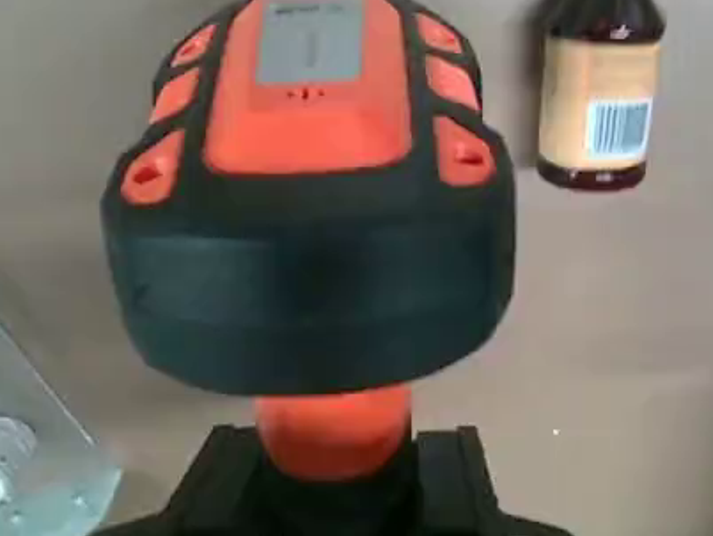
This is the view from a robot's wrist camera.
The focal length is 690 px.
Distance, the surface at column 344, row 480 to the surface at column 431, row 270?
About 2 in, straight-line.

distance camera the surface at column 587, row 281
The camera is 13 in from the surface at column 587, row 281.

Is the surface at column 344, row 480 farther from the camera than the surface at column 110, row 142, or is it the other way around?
That would be the surface at column 110, row 142.

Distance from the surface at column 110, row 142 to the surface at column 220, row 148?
9 in or so.

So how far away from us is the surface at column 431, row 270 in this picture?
The surface at column 431, row 270 sits about 3 in away.

